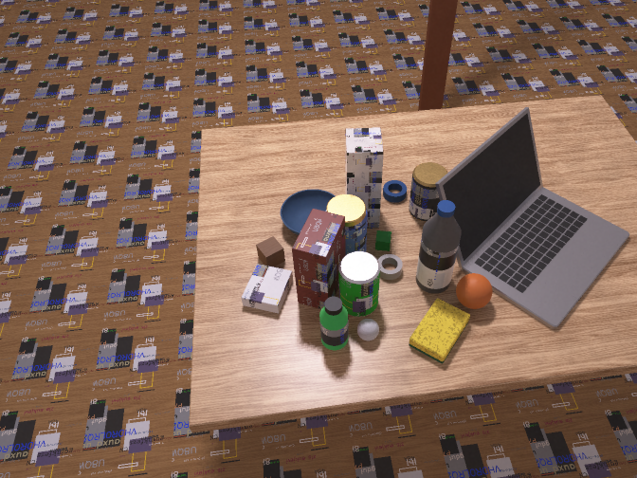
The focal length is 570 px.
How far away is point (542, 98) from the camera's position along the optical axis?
268.1 centimetres

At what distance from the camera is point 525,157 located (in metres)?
1.200

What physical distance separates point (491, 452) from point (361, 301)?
2.798ft

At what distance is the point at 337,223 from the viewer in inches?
39.85

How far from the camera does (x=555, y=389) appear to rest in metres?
1.709

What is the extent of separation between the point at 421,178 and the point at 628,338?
1.602ft

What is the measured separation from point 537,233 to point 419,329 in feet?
1.184

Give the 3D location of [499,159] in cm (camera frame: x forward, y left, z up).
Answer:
(114.0, -36.5, 16.0)

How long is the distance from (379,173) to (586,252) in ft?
1.489

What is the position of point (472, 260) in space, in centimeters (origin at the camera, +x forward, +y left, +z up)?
(113.5, -30.9, -4.3)

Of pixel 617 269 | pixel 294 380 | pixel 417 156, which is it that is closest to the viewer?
pixel 294 380

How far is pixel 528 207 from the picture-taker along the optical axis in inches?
48.23

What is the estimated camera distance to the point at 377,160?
3.529 ft

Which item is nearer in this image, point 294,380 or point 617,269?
point 294,380

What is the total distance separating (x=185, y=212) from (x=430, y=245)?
1.455 meters

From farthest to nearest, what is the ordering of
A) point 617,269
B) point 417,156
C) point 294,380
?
point 417,156, point 617,269, point 294,380

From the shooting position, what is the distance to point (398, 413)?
1.684 meters

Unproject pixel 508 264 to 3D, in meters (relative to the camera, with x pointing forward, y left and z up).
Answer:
(1.123, -0.378, -0.050)

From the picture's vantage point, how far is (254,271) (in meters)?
1.120

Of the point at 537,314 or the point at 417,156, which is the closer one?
the point at 537,314

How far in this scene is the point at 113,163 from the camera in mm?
2475

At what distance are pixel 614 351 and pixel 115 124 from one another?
2.312 meters
